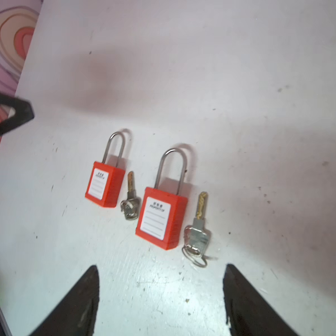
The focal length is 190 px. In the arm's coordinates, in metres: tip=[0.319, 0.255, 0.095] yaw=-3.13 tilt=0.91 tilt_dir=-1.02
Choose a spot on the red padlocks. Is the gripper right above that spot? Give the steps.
Red padlocks: pixel (158, 222)
Where the gripper would land: (210, 254)
Error right in the image ≈ -0.039 m
Error up in the image ≈ 0.025 m
Image right, in the arm's axes = (cos(yaw), sin(yaw)) = (cos(-3.13), sin(-3.13)) = (-1.000, -0.012)
Image up, in the arm's axes = (-sin(yaw), cos(yaw)) = (0.012, -1.000)
Move = error right × image right + error up × image up = -0.039 × (-1.000, -0.012) + 0.025 × (0.012, -1.000) = (0.039, -0.025) m
Goal = tip + move = (0.319, 0.255) + (0.039, -0.025) = (0.358, 0.230) m
Distance to move = √(0.039² + (-0.025)²) = 0.046 m
Lined up (within 0.02 m)? 0.046 ≥ 0.02, so no
